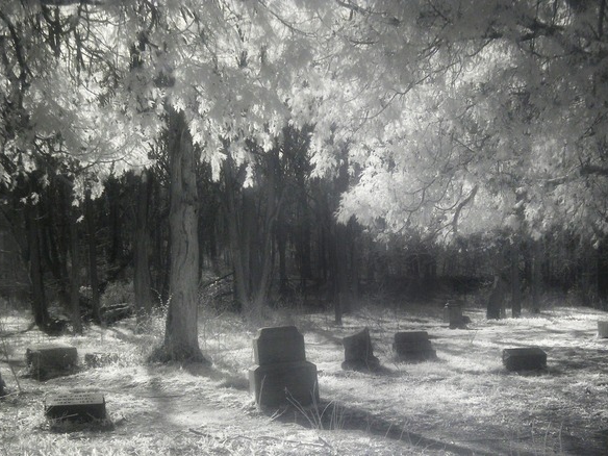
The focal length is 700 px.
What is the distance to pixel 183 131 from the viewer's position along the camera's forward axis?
14502mm

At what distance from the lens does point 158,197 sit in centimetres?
3108

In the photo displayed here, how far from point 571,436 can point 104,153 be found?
6.24 metres

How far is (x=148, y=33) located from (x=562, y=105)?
398cm

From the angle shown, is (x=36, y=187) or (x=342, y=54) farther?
(x=36, y=187)

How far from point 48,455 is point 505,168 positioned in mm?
6426

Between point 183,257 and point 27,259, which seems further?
point 27,259

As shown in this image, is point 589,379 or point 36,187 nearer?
point 589,379

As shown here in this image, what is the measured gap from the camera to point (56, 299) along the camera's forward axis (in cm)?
3342

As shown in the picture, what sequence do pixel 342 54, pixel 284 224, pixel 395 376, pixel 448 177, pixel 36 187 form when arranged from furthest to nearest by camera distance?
pixel 284 224, pixel 36 187, pixel 395 376, pixel 448 177, pixel 342 54

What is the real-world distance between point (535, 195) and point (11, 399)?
8.26m

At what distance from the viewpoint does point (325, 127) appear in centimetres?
925

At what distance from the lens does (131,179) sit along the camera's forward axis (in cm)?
2858

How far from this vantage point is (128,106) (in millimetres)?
7772

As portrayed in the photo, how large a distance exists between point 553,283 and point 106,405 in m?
34.6

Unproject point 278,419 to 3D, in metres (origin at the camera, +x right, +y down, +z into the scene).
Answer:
(-0.32, 2.44, 8.99)

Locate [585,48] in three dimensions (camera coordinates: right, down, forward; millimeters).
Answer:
(2900, -1849, 7155)

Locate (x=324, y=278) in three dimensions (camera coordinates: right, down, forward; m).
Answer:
(1.10, 2.73, 37.95)

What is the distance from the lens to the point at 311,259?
4594 cm

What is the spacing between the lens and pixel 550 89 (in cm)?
679

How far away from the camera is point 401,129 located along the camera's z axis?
382 inches

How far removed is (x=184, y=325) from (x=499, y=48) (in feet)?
29.0

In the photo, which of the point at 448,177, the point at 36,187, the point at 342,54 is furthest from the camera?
the point at 36,187
